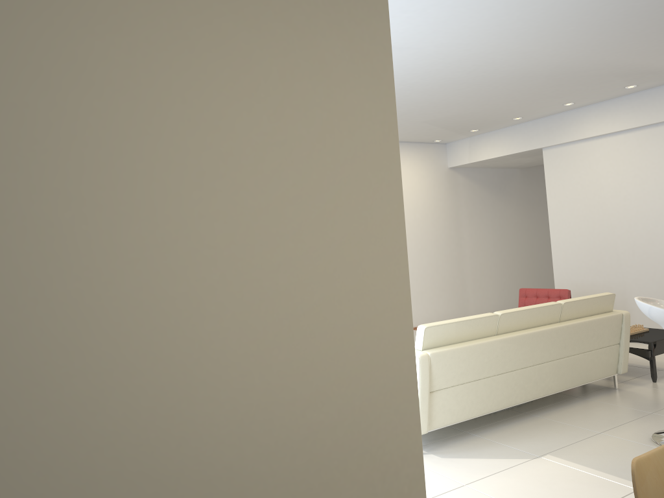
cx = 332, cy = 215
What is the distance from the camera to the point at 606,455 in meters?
3.89

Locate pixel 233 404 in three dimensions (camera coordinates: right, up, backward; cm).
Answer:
(-30, -57, -171)

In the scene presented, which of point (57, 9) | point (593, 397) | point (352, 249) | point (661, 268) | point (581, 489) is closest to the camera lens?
point (57, 9)

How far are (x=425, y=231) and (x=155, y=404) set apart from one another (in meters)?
8.43

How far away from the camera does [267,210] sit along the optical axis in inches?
71.8

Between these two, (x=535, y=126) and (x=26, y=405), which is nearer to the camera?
(x=26, y=405)

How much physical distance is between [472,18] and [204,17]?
3112mm

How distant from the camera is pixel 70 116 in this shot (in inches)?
60.7

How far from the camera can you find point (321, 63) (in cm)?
198

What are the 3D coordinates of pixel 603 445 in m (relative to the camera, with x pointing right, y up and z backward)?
(1.93, -1.64, -4.08)

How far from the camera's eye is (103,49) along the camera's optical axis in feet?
5.25

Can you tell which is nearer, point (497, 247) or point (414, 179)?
point (414, 179)

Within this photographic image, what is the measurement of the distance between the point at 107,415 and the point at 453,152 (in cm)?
907

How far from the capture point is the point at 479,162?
382 inches

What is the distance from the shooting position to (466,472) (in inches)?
149

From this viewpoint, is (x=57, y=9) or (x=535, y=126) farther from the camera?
(x=535, y=126)

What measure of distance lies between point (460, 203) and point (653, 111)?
374 cm

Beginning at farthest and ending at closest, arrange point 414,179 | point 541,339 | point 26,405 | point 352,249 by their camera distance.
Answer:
point 414,179 > point 541,339 > point 352,249 > point 26,405

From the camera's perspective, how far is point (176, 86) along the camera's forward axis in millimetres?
1702

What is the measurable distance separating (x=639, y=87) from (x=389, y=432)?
6.55 meters

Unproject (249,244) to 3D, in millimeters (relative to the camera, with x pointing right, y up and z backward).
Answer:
(-255, -92, -1785)

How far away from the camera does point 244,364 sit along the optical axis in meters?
1.74

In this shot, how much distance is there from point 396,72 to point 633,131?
3682 mm
